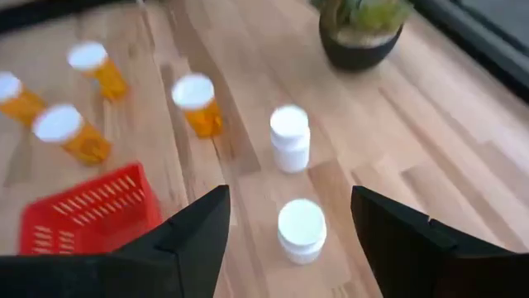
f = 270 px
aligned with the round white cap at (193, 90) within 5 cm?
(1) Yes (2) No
2
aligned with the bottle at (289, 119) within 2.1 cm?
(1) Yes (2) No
1
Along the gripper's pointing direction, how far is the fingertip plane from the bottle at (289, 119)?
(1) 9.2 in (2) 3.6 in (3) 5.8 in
3
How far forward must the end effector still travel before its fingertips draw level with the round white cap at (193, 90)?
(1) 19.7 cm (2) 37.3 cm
1
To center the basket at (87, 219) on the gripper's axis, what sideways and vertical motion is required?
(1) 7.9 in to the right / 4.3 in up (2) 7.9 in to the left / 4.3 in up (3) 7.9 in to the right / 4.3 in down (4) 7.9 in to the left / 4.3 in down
4
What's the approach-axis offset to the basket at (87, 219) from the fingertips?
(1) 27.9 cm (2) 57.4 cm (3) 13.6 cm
3
